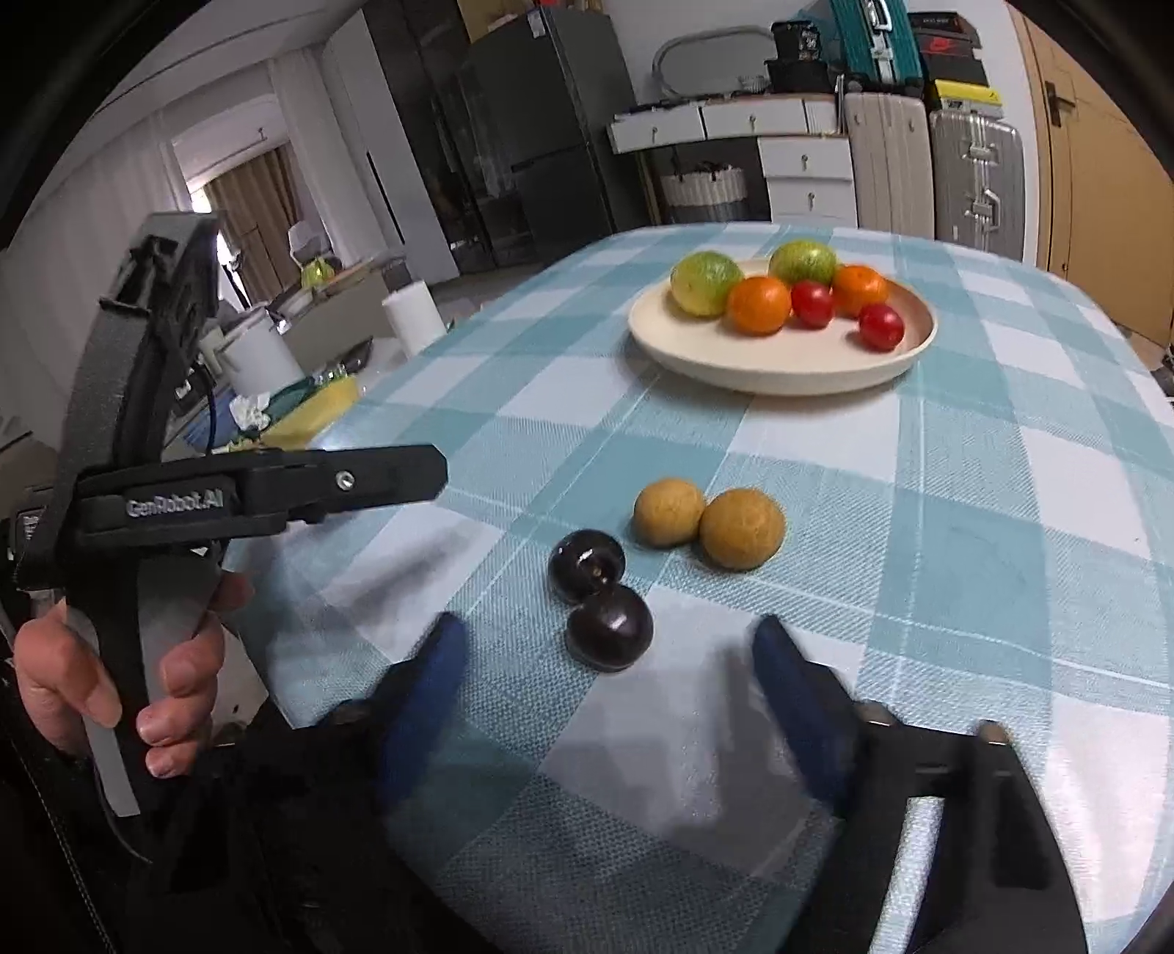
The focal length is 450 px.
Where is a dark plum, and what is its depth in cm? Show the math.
Location: (609, 630)
Edges: (579, 660), (641, 598)
Size in pixels = √((641 − 579)² + (660 − 598)²) = 88 px
Physical size ≈ 2.7 cm
Distance from the camera = focal length × physical size ÷ size in pixels = 450 × 2.7 ÷ 88 = 13.8 cm
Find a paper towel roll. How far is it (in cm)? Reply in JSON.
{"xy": [409, 310], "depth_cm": 56.6}
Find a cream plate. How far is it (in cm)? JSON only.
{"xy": [784, 356], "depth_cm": 24.0}
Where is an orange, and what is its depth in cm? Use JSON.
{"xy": [756, 306], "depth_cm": 24.1}
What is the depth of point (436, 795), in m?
0.117
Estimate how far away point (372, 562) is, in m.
0.207
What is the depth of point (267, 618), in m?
0.198
